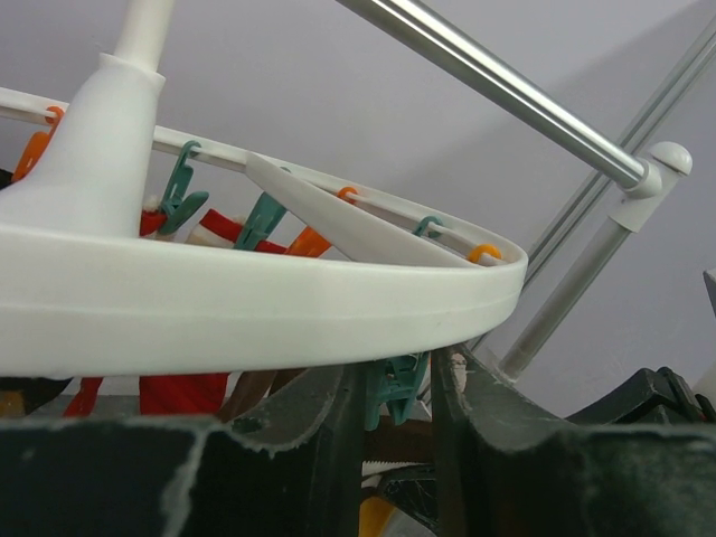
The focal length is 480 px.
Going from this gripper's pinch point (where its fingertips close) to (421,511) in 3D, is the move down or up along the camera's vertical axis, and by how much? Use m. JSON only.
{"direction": "down", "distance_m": 0.086}

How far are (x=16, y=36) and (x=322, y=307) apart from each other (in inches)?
18.39

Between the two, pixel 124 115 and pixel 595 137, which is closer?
pixel 124 115

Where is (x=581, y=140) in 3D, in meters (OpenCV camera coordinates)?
(0.133, -0.076, 0.275)

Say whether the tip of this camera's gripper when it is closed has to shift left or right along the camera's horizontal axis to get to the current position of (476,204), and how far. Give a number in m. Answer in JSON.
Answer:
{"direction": "right", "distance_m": 0.168}

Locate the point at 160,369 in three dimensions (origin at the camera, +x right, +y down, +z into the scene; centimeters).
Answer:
(-3.0, 1.6, 7.8)

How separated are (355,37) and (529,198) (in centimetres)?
39.6

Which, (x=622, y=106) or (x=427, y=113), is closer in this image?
(x=427, y=113)

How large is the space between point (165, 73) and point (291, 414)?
475 millimetres

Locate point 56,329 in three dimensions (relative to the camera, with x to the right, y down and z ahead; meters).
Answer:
(-0.042, 0.009, 0.072)

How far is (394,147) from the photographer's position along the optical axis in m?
0.615

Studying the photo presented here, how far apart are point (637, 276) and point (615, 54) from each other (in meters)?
0.332

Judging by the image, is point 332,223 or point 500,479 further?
point 332,223

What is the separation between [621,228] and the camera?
0.331 metres

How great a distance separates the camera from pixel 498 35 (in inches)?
22.90

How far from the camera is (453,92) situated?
0.598m

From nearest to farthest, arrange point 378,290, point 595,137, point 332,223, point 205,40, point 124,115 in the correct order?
point 378,290, point 124,115, point 332,223, point 595,137, point 205,40

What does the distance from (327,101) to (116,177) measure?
43.6 centimetres

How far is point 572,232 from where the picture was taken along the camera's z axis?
80.1 cm

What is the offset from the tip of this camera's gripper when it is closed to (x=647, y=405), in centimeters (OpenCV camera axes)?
(10.2, 3.6, 3.2)

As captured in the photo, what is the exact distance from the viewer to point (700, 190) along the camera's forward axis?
2.176 ft

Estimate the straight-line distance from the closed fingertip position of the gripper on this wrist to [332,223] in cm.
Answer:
6.3

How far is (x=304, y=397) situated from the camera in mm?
89

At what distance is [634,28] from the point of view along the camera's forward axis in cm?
64.6

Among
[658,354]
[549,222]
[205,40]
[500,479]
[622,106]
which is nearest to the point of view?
[500,479]

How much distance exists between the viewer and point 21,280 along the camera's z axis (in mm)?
70

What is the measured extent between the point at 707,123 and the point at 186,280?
843mm
